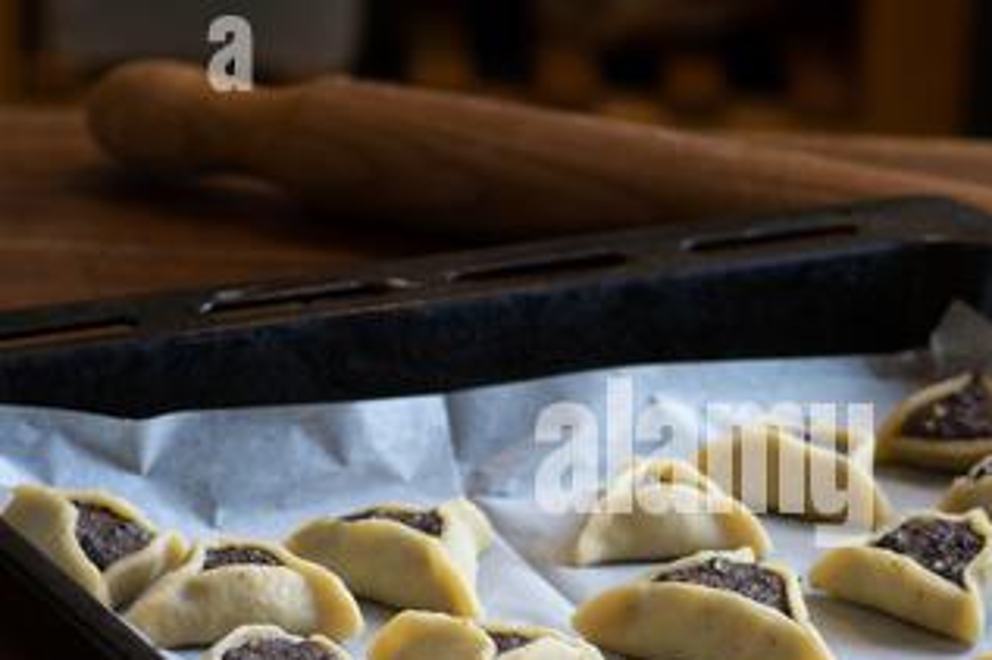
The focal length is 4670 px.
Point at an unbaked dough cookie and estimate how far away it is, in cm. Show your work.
Position in the image: (711, 620)
Edge pixels: (583, 605), (818, 633)
Size in the image = √((818 - 583)² + (633 - 605)²) = 237 px
Actual size ≈ 6.1 cm
Distance = focal length · actual size / size in the image = 4670 · 6.1 / 237 = 120.2 cm
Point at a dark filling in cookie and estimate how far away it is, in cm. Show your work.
Position in the image: (733, 580)
Edge pixels: (661, 573), (787, 592)
Size in the image = √((787 - 661)² + (592 - 573)²) = 127 px
Actual size ≈ 3.3 cm
Distance = focal length · actual size / size in the image = 4670 · 3.3 / 127 = 121.3 cm
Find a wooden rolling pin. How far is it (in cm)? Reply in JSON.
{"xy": [671, 186], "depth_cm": 142.2}
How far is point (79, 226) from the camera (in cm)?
145.9
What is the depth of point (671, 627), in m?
1.193
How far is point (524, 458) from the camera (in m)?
1.280
